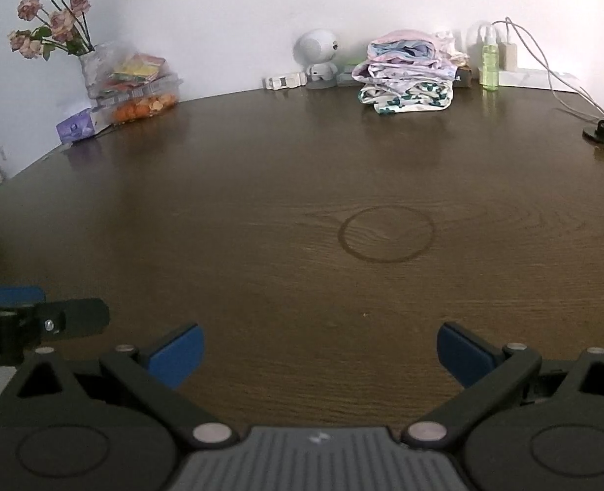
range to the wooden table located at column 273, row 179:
0.407 meters.
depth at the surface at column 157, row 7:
0.808 meters.
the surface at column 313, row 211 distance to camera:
0.336 meters.
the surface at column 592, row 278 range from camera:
0.199 meters.
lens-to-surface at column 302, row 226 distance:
0.320 meters.
